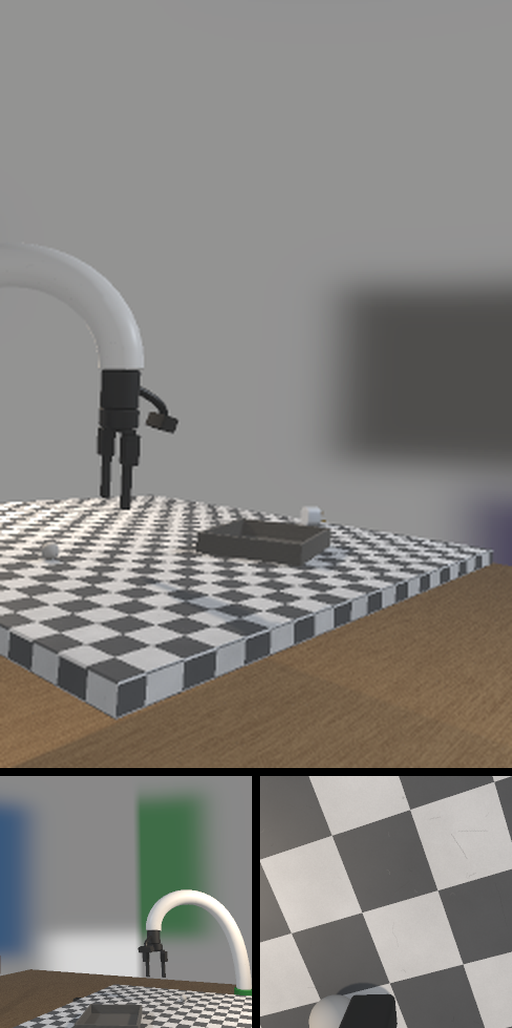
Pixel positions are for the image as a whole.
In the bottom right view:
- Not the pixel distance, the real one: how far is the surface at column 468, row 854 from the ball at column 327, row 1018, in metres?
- Best guess: 0.11 metres.
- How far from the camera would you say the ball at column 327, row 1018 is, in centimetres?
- Approximately 22 centimetres.
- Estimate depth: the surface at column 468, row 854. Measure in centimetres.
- I'd estimate 20 centimetres.
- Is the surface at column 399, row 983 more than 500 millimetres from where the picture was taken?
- Nope
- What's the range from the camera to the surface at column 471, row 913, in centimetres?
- Close to 21 centimetres.
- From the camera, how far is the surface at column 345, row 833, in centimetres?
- Roughly 22 centimetres.
